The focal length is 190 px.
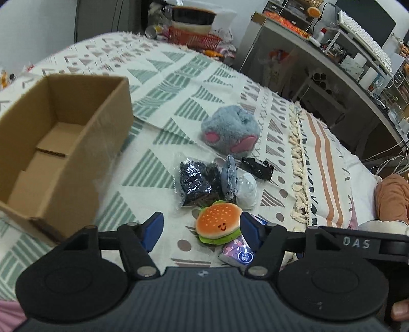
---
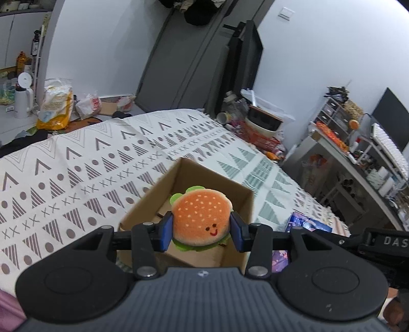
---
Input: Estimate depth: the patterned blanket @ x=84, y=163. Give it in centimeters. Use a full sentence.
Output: The estimated depth of the patterned blanket @ x=84, y=163 from the camera is 34.2 centimetres.
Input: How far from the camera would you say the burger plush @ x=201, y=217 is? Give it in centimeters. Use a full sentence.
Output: The burger plush @ x=201, y=217 appears at a camera distance of 12.8 centimetres.
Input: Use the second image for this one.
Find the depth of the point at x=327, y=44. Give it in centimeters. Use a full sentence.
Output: From where the picture was taken, the point at x=327, y=44 is about 75.2 centimetres away.
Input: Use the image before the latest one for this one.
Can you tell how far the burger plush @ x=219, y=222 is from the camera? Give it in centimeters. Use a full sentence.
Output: The burger plush @ x=219, y=222 has a depth from the camera of 20.6 centimetres.
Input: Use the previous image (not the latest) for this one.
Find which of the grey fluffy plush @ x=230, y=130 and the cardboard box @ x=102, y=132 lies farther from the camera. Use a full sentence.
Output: Between the grey fluffy plush @ x=230, y=130 and the cardboard box @ x=102, y=132, the object deeper in the scene is the grey fluffy plush.
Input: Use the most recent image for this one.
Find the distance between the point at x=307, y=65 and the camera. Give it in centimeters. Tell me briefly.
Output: The point at x=307, y=65 sits 87.4 centimetres from the camera.
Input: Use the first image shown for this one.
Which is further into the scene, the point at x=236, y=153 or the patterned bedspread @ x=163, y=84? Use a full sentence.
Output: Of the pair the point at x=236, y=153 and the patterned bedspread @ x=163, y=84, the one farther out is the patterned bedspread @ x=163, y=84.
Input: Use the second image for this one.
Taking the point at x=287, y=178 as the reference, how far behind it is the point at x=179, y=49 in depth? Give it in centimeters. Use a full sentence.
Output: Compared with the point at x=287, y=178, the point at x=179, y=49 is farther from the lens by 58.2 centimetres.
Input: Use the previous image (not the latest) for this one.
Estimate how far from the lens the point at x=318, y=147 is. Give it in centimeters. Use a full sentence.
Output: Seen from the camera, the point at x=318, y=147 lies at a depth of 42.9 centimetres.
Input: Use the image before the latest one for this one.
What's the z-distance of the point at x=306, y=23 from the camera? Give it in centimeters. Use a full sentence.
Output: The photo places the point at x=306, y=23 at a depth of 55.2 centimetres.
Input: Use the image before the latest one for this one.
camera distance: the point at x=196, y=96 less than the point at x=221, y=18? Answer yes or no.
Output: Yes
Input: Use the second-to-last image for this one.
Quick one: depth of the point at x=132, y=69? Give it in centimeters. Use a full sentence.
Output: The distance from the camera to the point at x=132, y=69 is 39.0 centimetres.
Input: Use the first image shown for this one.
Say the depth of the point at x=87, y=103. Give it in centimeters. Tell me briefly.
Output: The camera depth at the point at x=87, y=103 is 22.1 centimetres.
